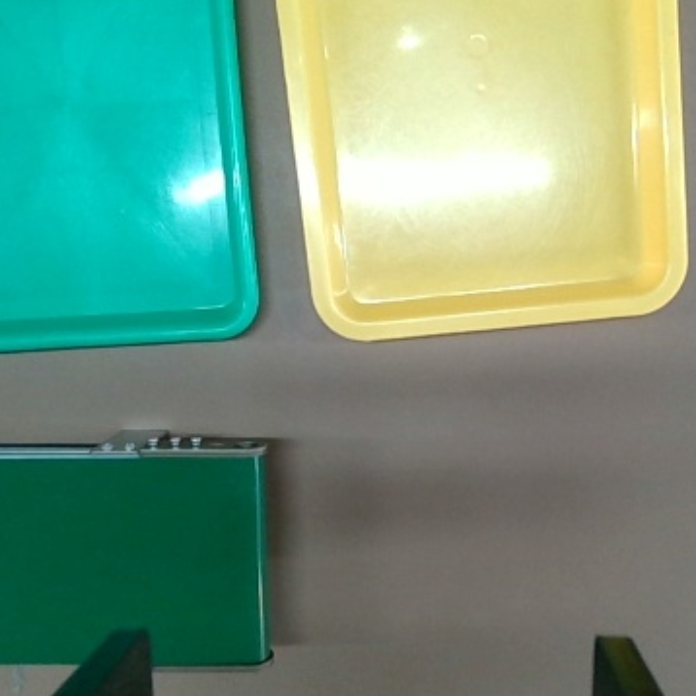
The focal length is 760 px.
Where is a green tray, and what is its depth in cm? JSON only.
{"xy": [49, 51], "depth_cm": 52.1}
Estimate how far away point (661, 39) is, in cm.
50.7
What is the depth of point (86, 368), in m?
0.556
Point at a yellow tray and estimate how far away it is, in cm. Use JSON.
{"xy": [483, 57], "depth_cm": 52.6}
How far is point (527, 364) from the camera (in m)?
0.562
